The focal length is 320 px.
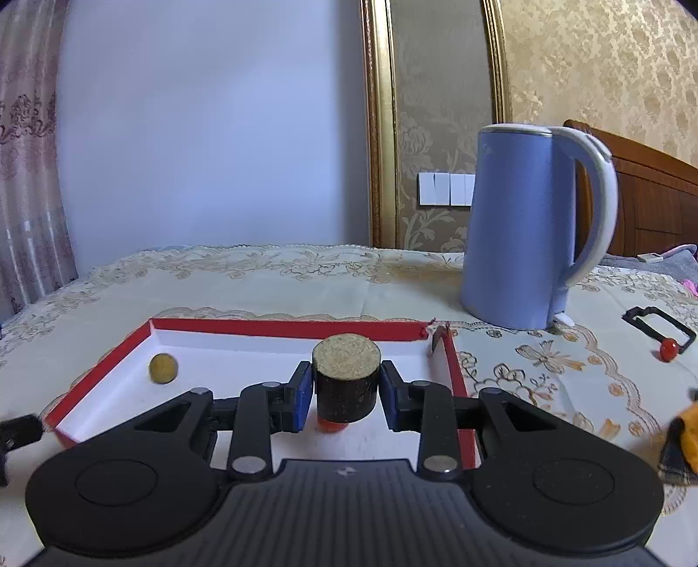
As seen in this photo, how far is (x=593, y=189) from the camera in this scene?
24.6cm

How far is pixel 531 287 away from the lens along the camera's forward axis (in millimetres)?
327

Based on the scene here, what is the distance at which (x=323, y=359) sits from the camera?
4.98 inches

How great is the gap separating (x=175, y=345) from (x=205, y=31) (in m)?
1.029

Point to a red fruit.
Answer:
(330, 425)

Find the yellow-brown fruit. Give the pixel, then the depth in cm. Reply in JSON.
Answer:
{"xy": [162, 369], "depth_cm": 27.0}

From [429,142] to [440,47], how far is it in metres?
0.299

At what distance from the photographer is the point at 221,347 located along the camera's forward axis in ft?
1.083

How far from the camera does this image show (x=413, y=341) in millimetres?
306

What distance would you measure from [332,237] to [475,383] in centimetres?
79.7

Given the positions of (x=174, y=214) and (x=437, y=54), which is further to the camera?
(x=174, y=214)

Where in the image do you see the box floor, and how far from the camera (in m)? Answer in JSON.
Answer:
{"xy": [244, 362], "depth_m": 0.310}

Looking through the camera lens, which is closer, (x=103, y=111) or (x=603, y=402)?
(x=603, y=402)

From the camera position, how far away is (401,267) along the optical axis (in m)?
0.561

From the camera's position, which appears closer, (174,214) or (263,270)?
(263,270)

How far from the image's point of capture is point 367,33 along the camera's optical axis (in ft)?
2.210

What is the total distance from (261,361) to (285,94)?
2.782ft

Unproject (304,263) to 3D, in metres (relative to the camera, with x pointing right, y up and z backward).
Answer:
(-0.076, 0.053, -0.593)

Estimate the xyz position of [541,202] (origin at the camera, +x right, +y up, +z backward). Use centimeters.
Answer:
(20.8, 9.6, -29.5)

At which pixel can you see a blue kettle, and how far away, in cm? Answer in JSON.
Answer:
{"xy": [524, 227], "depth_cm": 31.1}

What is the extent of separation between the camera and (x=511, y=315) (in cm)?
34.7
